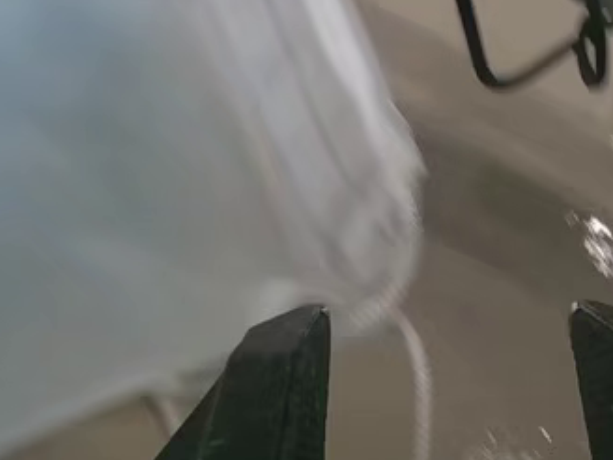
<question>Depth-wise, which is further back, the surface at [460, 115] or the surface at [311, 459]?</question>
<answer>the surface at [460, 115]</answer>
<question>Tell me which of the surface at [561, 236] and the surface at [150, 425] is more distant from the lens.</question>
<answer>the surface at [561, 236]</answer>
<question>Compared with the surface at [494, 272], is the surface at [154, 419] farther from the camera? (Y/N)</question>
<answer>N</answer>
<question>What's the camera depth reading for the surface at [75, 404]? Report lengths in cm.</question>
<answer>roughly 18.5 centimeters</answer>
